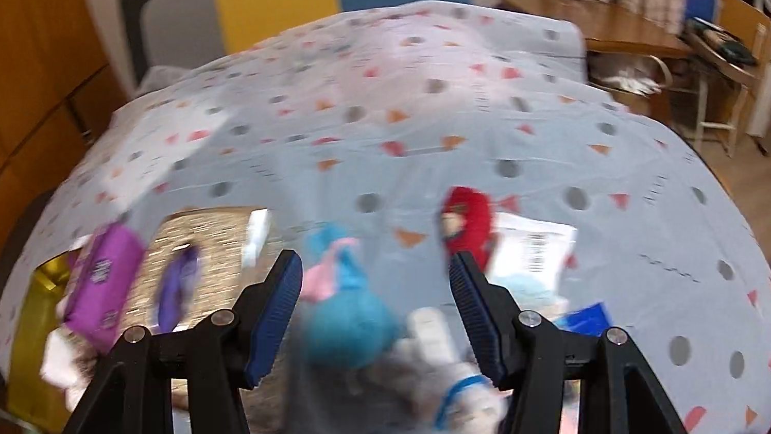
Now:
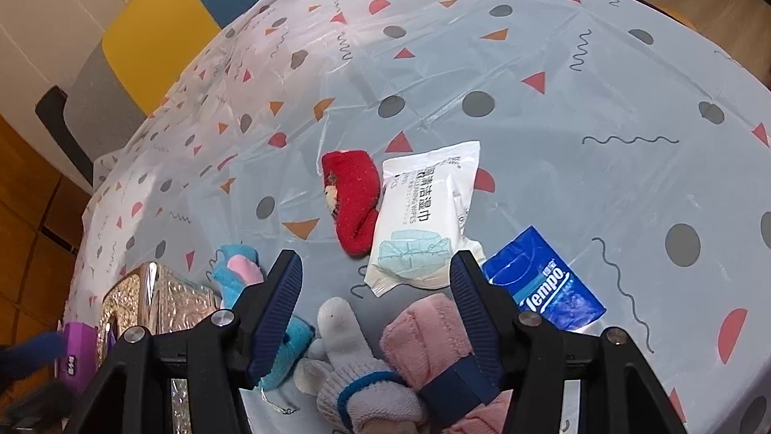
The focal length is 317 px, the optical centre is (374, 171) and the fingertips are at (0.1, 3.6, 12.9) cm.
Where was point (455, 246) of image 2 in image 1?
[554, 298]
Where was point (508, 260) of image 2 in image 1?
[582, 319]
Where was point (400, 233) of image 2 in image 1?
[516, 275]
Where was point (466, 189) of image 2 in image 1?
[562, 260]
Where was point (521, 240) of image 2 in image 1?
[593, 309]
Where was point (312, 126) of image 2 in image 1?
[438, 153]
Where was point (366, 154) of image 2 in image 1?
[490, 201]
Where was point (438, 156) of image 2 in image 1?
[543, 227]
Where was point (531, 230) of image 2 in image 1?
[600, 305]
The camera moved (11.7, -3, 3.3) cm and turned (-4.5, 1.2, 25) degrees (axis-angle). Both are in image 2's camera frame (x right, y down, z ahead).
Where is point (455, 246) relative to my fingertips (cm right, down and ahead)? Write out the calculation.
Match in image 1: (554, 298)
Lens distortion: too large to triangulate
Depth ~ 18.7 cm
Right of the camera ~ 5.0 cm
Down from the camera ~ 4.6 cm
Offset = (right, down, depth) - fingertips = (5.0, 4.6, 18.7) - (0.1, 3.6, 12.9) = (4.9, 1.0, 5.8) cm
Would closing now pinch that exact spot? no
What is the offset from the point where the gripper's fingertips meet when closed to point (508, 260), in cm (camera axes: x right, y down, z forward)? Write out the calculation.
Match in image 1: (582, 319)
Lens distortion: too large to triangulate
Depth ~ 17.1 cm
Right of the camera ~ 8.0 cm
Down from the camera ~ 5.3 cm
Offset = (right, down, depth) - fingertips = (8.0, 5.3, 17.1) - (0.1, 3.6, 12.9) = (7.9, 1.7, 4.2) cm
Would closing now pinch that exact spot? no
